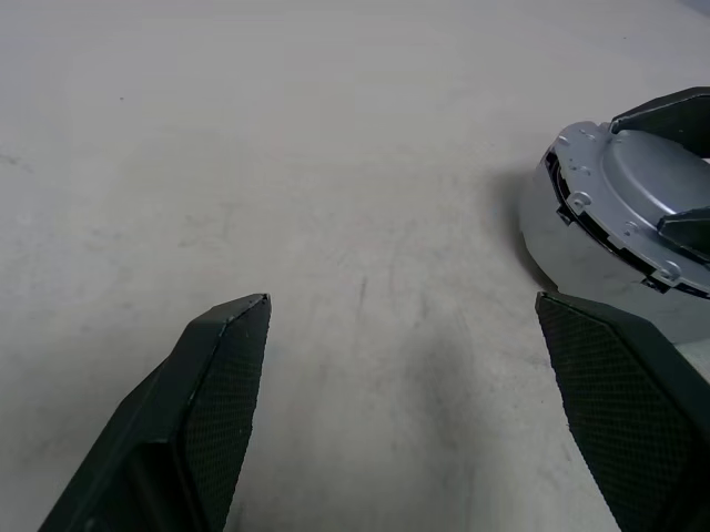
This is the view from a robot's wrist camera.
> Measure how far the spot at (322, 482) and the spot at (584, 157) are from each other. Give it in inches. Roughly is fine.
5
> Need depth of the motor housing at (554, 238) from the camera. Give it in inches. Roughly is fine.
6
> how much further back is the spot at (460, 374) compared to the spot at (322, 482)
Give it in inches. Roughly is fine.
1
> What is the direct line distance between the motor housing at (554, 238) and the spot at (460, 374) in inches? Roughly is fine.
2
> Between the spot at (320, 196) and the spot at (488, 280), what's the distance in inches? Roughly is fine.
3
